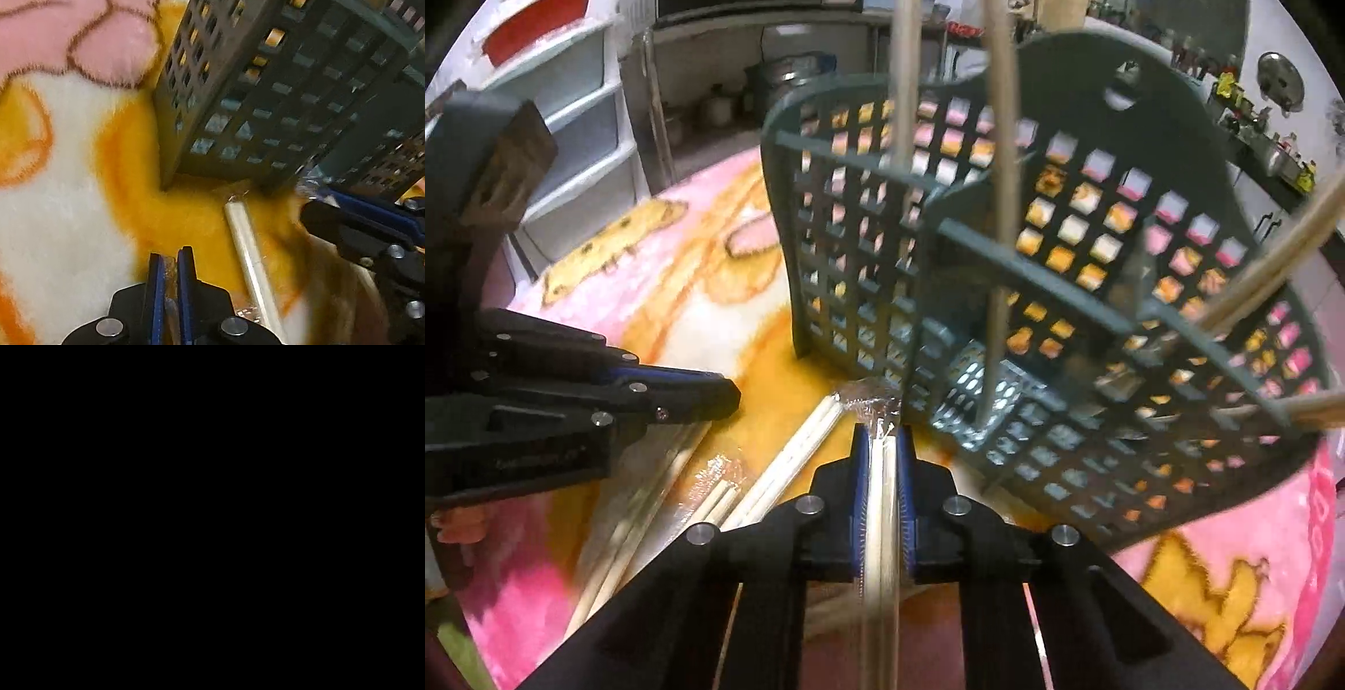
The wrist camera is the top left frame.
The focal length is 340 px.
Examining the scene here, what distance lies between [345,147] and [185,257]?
0.106 meters

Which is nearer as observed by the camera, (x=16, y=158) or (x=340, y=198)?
(x=16, y=158)

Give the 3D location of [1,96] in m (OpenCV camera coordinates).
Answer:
(-0.100, -0.038, 0.135)

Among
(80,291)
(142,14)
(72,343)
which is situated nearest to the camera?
(72,343)

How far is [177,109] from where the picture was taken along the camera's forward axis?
0.148 metres

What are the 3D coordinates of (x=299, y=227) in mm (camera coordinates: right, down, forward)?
(48, 30, 178)

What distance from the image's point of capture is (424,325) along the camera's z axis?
0.085m

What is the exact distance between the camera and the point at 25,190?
4.70 inches

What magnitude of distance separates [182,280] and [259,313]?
0.187ft

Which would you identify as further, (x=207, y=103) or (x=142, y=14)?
(x=142, y=14)

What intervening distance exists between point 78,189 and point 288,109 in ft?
0.299

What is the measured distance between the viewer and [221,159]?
151 millimetres

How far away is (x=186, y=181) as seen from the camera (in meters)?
0.159

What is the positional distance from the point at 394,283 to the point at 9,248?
0.141 m

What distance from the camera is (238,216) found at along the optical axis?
157 mm

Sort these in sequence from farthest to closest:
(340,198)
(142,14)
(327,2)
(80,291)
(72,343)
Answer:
(142,14) → (340,198) → (80,291) → (327,2) → (72,343)

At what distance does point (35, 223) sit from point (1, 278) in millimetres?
26

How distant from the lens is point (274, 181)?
0.567ft

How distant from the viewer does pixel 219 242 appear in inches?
5.89

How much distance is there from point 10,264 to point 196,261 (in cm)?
7.6

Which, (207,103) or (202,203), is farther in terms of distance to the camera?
(202,203)

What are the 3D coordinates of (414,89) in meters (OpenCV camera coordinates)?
(0.090, -0.037, 0.126)

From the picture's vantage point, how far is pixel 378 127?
15.3 cm
